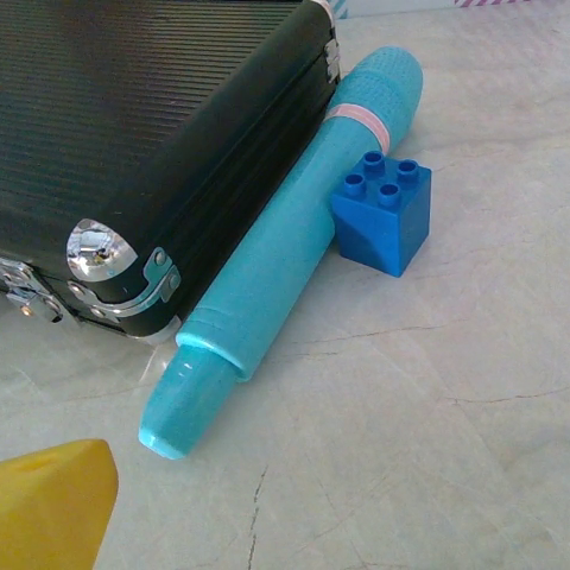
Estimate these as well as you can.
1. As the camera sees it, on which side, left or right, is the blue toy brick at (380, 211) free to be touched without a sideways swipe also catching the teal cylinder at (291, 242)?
right
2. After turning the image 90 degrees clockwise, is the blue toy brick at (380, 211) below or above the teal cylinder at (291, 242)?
below
